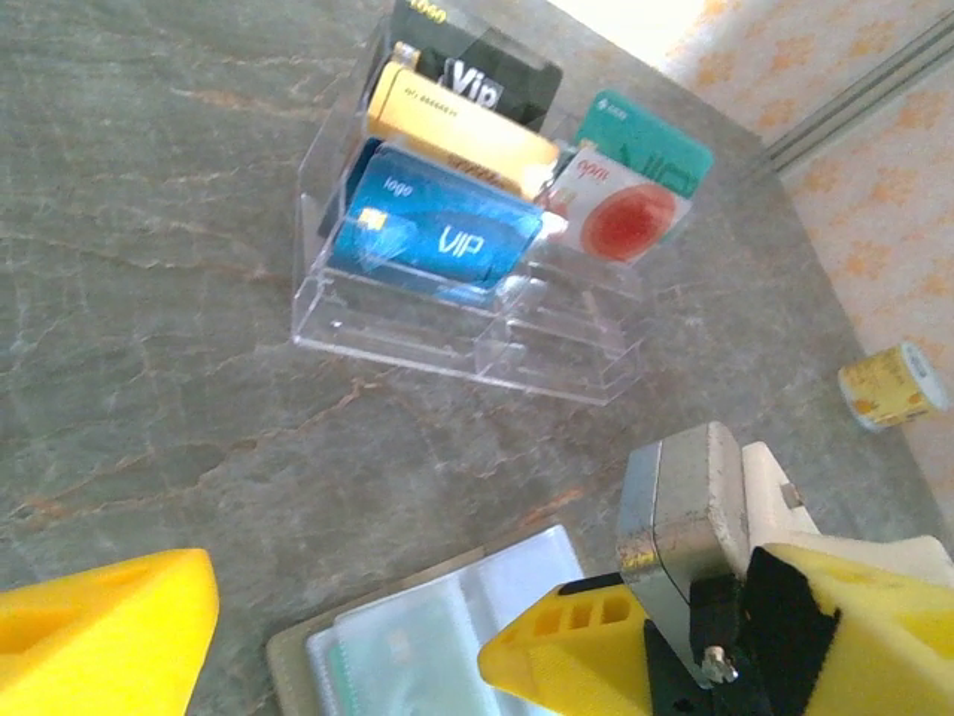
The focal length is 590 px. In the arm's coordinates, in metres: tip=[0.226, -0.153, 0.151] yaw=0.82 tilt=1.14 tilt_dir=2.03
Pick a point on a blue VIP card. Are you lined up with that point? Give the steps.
Blue VIP card: pixel (433, 239)
Going straight down, the gripper lands at: (222, 654)
Offset right in the image: about 0.042 m
Offset up in the image: about 0.165 m
Image right, in the arm's axes = (cos(yaw), sin(yaw)) = (cos(0.82), sin(0.82)) = (0.682, 0.731)
Image up, in the arm's axes = (-sin(yaw), cos(yaw)) = (-0.731, 0.682)
Move = offset right * image right + offset up * image up = 0.042 * (0.682, 0.731) + 0.165 * (-0.731, 0.682) = (-0.092, 0.143) m
Goal = tip + move = (0.226, -0.153) + (-0.092, 0.143) = (0.134, -0.010) m
Length of the move = sqrt((-0.092)^2 + 0.143^2) = 0.170 m
Lined up (within 0.02 m)? 0.170 >= 0.02, so no
